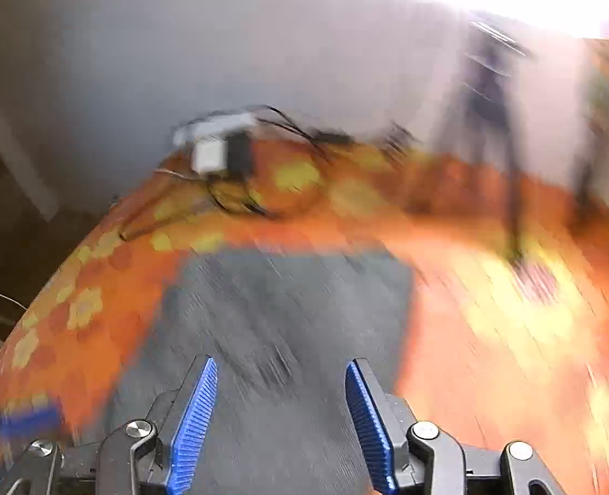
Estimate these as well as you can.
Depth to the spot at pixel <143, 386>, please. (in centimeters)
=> 20.0 cm.
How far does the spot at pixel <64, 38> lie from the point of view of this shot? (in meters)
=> 0.521 m.
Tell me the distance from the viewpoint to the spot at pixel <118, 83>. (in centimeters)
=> 55.8 cm.
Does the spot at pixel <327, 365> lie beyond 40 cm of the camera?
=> No.
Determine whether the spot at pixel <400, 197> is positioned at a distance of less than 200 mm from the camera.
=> No.
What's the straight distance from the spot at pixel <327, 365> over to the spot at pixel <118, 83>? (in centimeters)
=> 67.3 cm.
